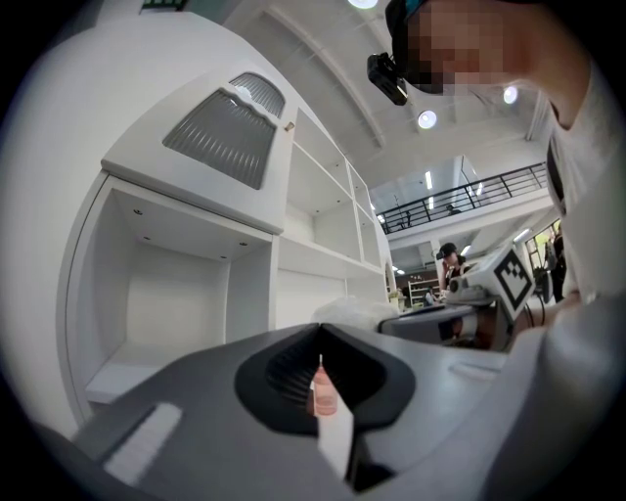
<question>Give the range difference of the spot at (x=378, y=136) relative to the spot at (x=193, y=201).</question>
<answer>3976mm.</answer>
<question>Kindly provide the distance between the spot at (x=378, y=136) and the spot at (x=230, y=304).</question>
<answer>6069mm.</answer>
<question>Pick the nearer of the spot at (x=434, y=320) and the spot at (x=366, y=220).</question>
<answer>The spot at (x=434, y=320).</answer>
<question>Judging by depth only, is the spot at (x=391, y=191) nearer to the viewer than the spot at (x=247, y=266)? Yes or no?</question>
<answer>No.</answer>
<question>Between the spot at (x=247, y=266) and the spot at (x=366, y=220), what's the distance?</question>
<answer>730mm.</answer>
